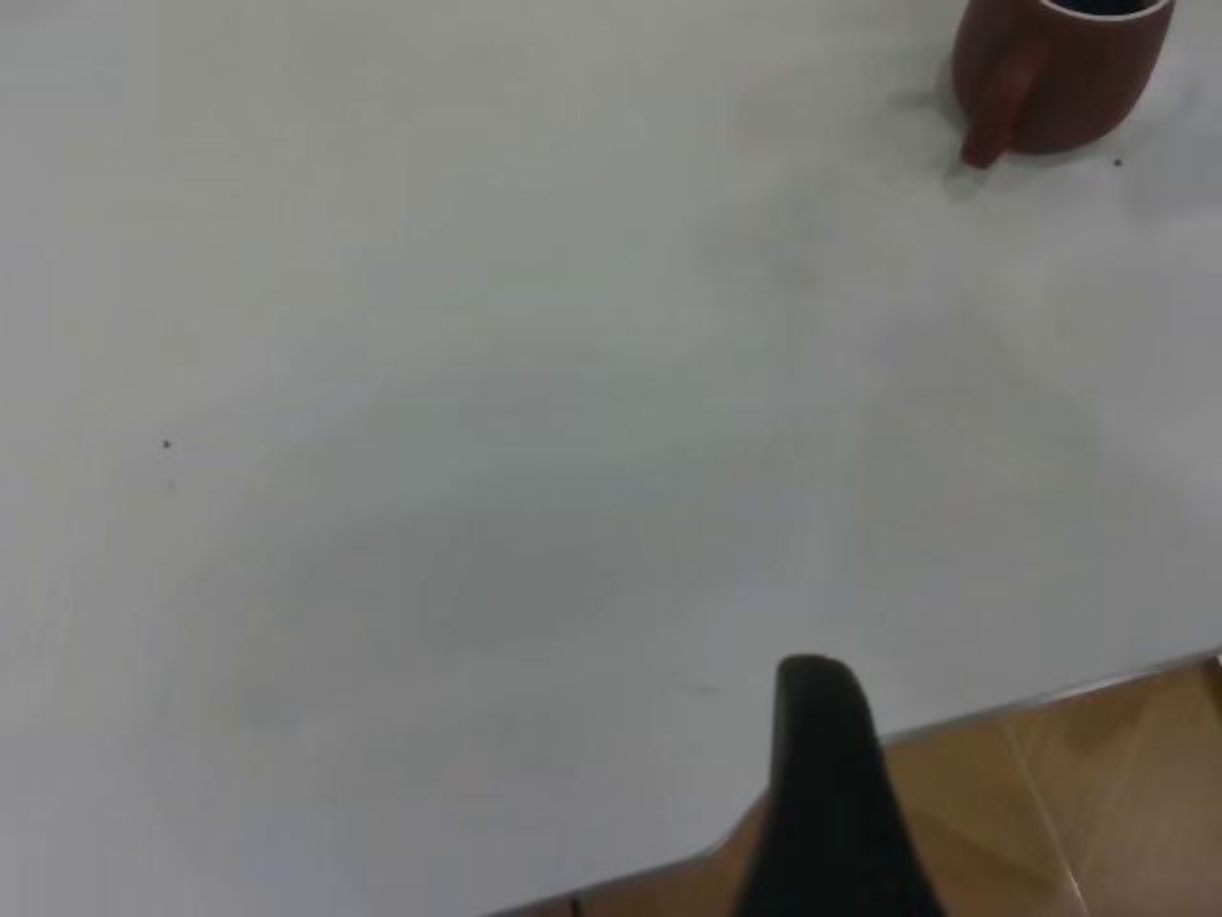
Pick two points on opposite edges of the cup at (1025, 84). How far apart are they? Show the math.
Actual span ≈ 9.0 cm
Edge pixels: (953, 84), (1146, 84)
Span in the image = 1146 - 953 = 193 px
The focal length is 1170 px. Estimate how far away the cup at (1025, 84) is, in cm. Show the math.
Distance = focal length * actual span / span in the image = 1170 * 9.0 / 193 = 54.6 cm
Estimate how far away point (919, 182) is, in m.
0.596
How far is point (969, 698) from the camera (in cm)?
48.0
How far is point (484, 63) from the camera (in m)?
0.636
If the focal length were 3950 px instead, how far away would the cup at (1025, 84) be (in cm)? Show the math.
Distance = focal length * actual span / span in the image = 3950 * 9.0 / 193 = 184.2 cm
